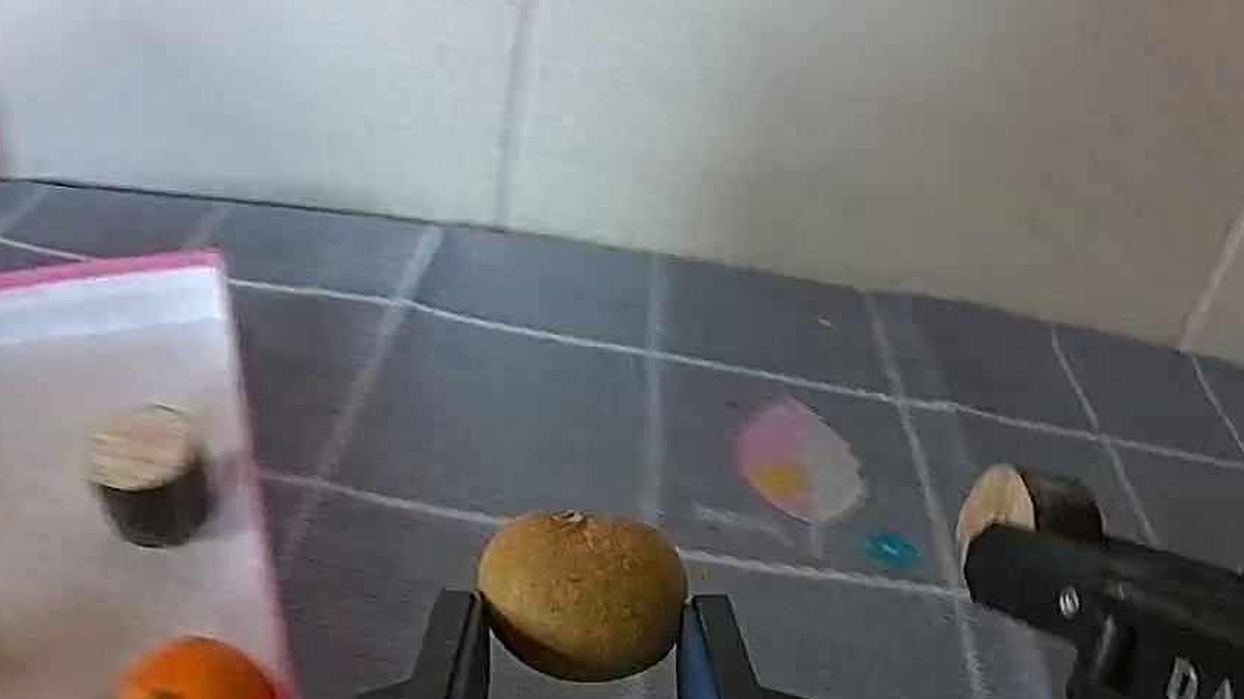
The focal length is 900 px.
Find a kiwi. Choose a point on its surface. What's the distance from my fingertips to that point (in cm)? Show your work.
Where the fingertips would meet: at (576, 617), depth ≈ 13.1 cm
Kiwi: at (580, 596), depth ≈ 11.7 cm
Forward = object depth - fingertip depth = 11.7 - 13.1 = -1.4 cm
Right of the fingertips ≈ 0.1 cm
Down from the fingertips ≈ -0.7 cm
Distance = sqrt(forward^2 + right^2 + down^2) = sqrt((-1.4)^2 + 0.1^2 + (-0.7)^2) = 1.6 cm
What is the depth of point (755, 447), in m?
0.326
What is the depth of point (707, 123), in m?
0.396
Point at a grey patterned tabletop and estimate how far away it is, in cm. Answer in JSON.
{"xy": [931, 692], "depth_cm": 24.5}
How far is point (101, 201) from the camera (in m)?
0.396
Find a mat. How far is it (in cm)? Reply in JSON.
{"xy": [587, 360], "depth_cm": 35.2}
